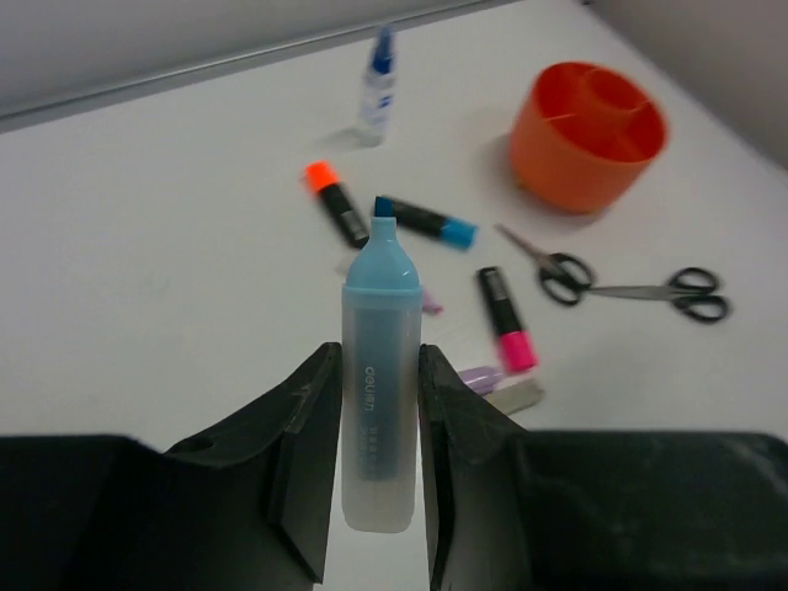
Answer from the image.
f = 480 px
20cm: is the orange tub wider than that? no
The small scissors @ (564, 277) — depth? 48.7cm
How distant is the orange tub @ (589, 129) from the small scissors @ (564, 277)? 14.7cm
